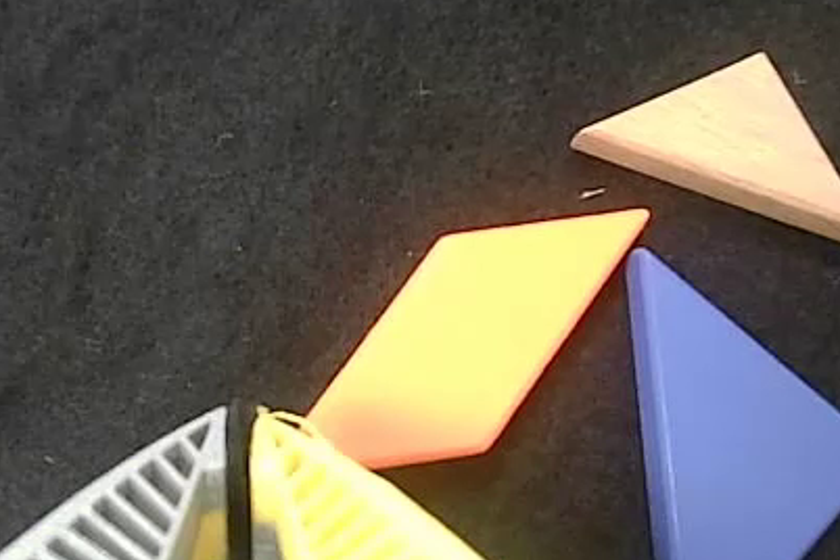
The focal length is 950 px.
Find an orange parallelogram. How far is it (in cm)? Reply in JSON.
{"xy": [477, 337], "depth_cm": 14.7}
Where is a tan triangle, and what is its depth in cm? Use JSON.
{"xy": [728, 143], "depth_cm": 15.5}
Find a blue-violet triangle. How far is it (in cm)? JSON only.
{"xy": [728, 441], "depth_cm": 14.3}
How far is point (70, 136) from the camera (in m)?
0.17
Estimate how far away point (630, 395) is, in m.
0.15
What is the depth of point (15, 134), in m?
0.17
